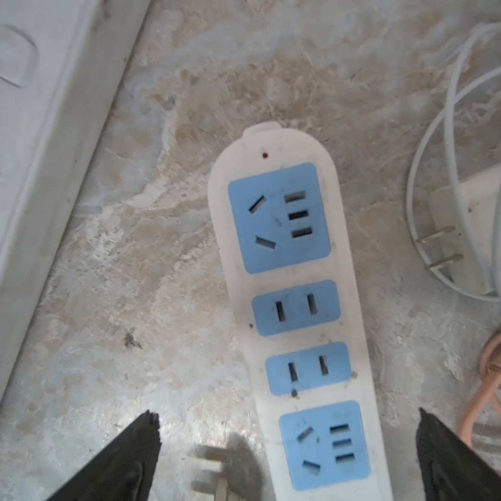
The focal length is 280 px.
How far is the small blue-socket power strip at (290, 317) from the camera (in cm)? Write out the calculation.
Real size ~ 5.1 cm
Edge pixels: (236, 327), (359, 306)
Size in the image = sqrt((359 - 236)**2 + (327 - 306)**2) = 125 px
Distance = focal length * real size / size in the image = 280 * 5.1 / 125 = 11.4 cm
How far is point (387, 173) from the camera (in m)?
0.136
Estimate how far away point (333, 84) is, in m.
0.131
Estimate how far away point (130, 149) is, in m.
0.132
